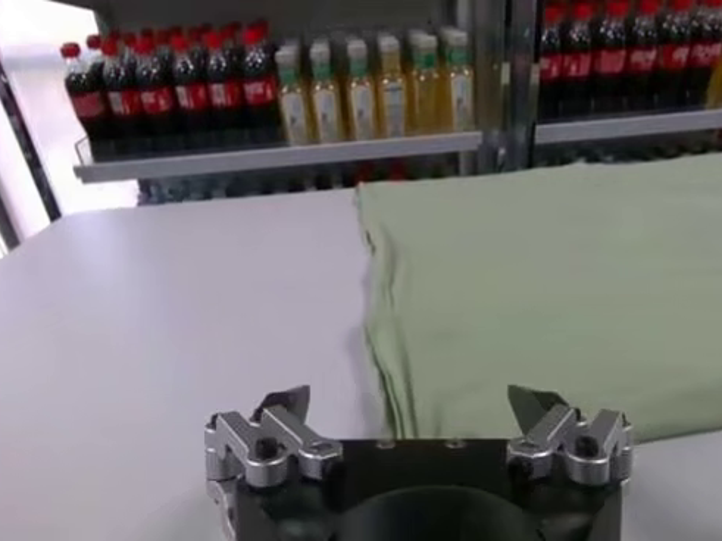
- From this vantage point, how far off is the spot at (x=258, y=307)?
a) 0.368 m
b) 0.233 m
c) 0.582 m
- a) 0.368 m
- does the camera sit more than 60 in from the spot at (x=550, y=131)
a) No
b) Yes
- a) No
